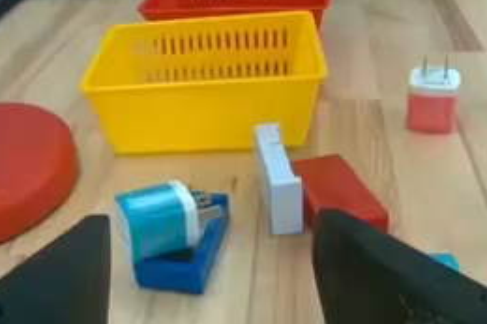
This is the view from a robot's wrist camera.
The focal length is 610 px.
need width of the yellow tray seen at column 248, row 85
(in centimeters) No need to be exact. 15 centimeters.
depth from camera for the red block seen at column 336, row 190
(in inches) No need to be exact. 13 inches.
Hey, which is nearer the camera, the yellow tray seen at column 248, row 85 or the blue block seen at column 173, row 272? The blue block.
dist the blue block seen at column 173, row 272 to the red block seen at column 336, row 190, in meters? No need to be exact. 0.10 meters.
